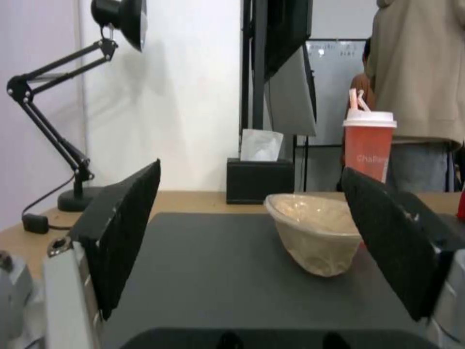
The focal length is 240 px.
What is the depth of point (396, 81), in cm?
101.2
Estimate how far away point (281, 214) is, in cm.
34.4
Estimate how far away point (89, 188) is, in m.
0.703
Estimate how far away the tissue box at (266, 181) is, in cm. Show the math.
Physical span: about 19.4 cm
Opposite edges: (227, 180), (294, 182)
Span in pixels = sqrt((294 - 227)^2 + (182 - 180)^2) = 67 px
Distance from the camera = focal length * physical span / span in pixels = 240 * 19.4 / 67 = 69.5 cm
